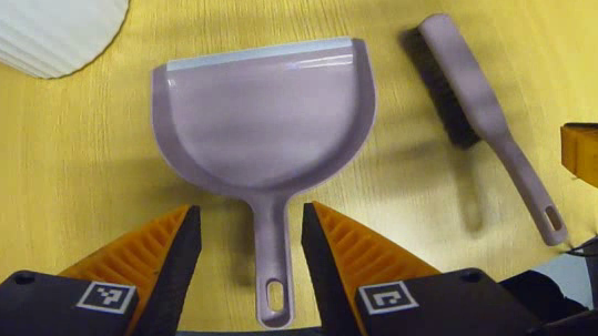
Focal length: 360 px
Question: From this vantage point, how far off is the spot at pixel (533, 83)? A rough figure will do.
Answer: Approximately 0.32 m

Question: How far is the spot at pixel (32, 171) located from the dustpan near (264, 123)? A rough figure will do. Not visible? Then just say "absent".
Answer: Approximately 0.27 m

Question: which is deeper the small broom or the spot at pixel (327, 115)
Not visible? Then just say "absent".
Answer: The spot at pixel (327, 115)

